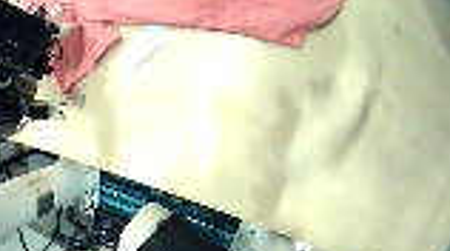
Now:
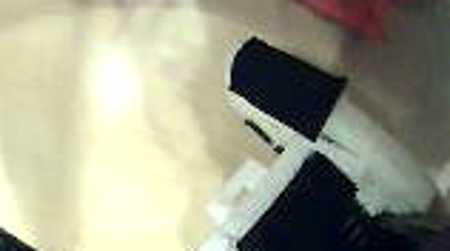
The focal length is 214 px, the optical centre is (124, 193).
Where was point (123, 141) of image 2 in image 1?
[237, 120]
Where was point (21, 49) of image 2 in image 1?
[197, 87]
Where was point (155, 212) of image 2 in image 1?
[248, 148]
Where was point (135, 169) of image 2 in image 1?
[241, 131]
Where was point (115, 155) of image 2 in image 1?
[234, 126]
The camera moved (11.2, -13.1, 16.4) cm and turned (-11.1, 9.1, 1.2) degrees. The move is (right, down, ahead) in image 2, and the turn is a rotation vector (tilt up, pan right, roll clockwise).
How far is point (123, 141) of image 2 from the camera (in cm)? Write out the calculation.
Match in image 1: (237, 120)
Lens distortion: too large to triangulate
Depth by eye ≈ 9.9 cm
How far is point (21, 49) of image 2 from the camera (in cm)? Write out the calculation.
Match in image 1: (197, 87)
Lens distortion: too large to triangulate
Depth by eye ≈ 9.3 cm
